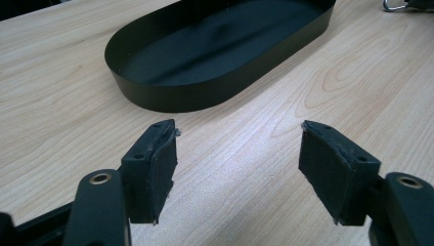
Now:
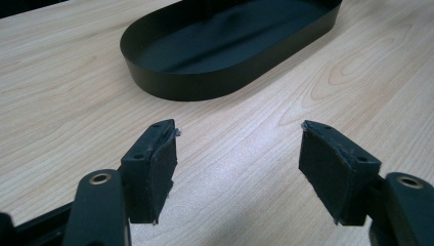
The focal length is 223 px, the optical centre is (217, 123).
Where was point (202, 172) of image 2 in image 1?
[191, 191]
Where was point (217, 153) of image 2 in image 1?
[207, 169]
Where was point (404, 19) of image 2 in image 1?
[399, 20]
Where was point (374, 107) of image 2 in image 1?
[370, 114]
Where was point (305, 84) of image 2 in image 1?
[299, 91]
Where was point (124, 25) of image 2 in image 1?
[111, 31]
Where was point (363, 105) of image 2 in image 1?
[359, 112]
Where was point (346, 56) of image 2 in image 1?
[341, 60]
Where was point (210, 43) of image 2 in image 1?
[200, 49]
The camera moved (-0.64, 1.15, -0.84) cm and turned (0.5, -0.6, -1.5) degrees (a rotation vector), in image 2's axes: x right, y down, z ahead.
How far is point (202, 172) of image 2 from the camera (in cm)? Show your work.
In image 1: (191, 191)
Lens distortion: small
With the camera's turn undone = (191, 191) rotated by (-0.5, 0.6, 1.5) degrees = (191, 192)
Disparity in y = 192 - 172 = 20 px
Pixels from centre = 192 - 123 = 69 px
Depth = (focal length × move down - pixels from centre × move ahead) / disparity = (223 × 1.15 - 69 × (-0.84)) / 20 = (256.45 - (-57.96)) / 20 = 314.41 / 20 = 15.7 cm
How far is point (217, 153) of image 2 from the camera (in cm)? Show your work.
In image 1: (207, 169)
Lens distortion: small
With the camera's turn undone = (207, 169) rotated by (-0.5, 0.6, 1.5) degrees = (208, 171)
Disparity in y = 171 - 153 = 18 px
Pixels from centre = 171 - 123 = 48 px
Depth = (focal length × move down - pixels from centre × move ahead) / disparity = (223 × 1.15 - 48 × (-0.84)) / 18 = (256.45 - (-40.32)) / 18 = 296.77 / 18 = 16.5 cm
